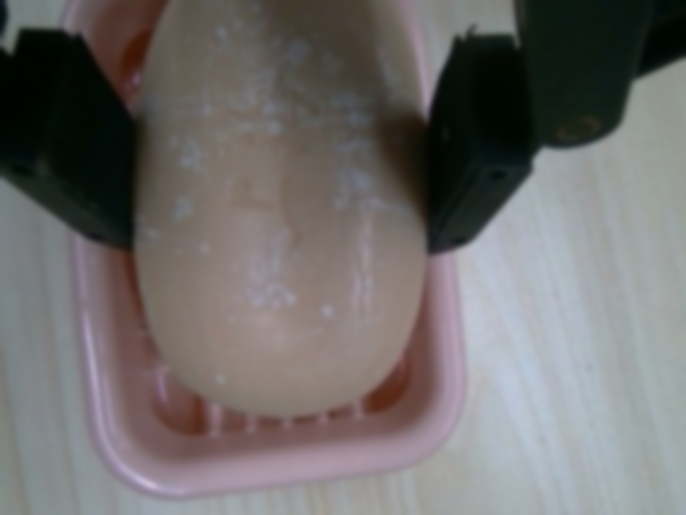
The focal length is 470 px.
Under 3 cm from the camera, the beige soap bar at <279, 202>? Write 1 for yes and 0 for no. 0
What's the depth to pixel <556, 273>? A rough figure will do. 14 cm
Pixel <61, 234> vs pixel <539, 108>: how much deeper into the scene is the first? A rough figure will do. 7 cm
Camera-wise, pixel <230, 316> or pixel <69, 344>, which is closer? pixel <230, 316>
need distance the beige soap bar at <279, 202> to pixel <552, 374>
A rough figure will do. 11 cm
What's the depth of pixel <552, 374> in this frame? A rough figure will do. 14 cm
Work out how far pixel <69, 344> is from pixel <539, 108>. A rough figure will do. 13 cm
